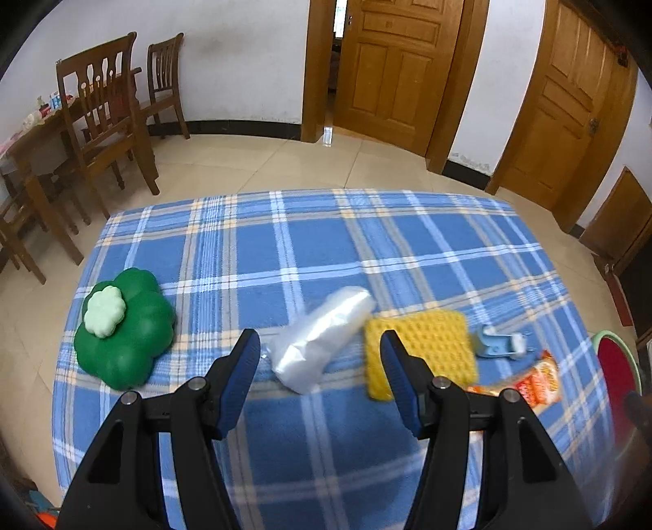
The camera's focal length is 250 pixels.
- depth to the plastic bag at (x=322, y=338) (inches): 5.2
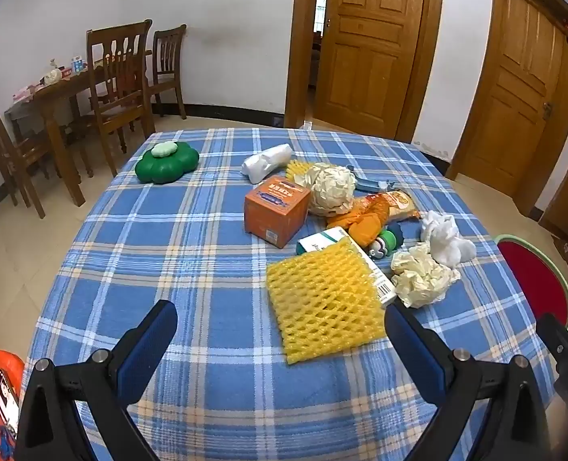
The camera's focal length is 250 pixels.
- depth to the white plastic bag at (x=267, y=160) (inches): 12.2
